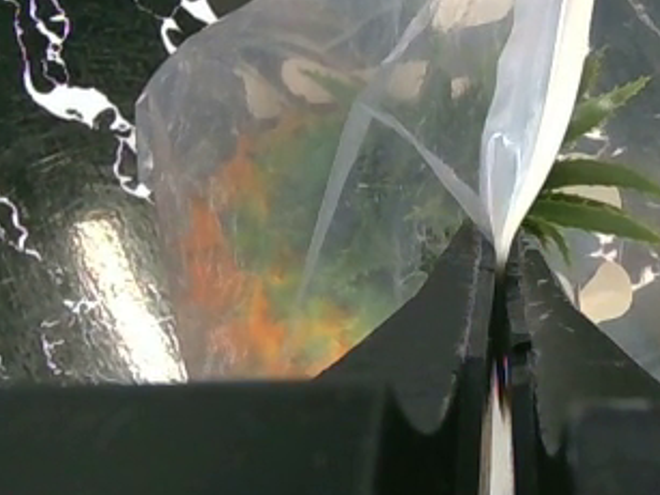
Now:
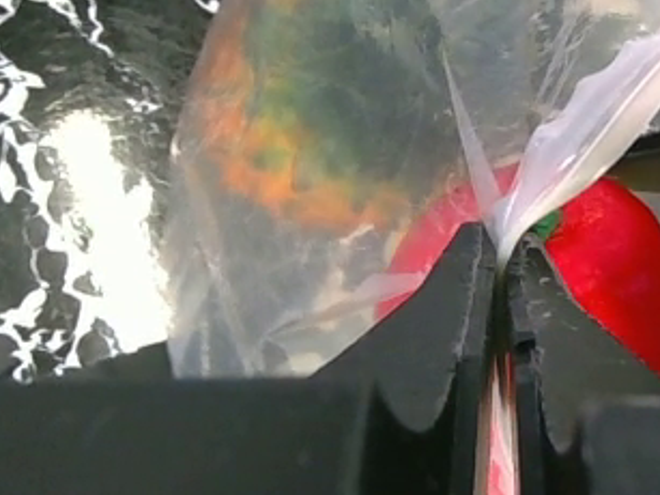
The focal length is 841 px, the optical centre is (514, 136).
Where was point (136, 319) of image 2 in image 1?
out of view
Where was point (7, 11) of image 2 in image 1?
out of view
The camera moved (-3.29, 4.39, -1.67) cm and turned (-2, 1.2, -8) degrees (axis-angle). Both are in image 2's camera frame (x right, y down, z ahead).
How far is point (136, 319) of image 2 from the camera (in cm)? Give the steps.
In image 1: out of view, so can't triangulate
Depth by eye ≈ 35.5 cm
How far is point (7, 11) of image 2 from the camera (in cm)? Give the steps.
In image 1: out of view, so can't triangulate
Depth by eye ≈ 33.4 cm
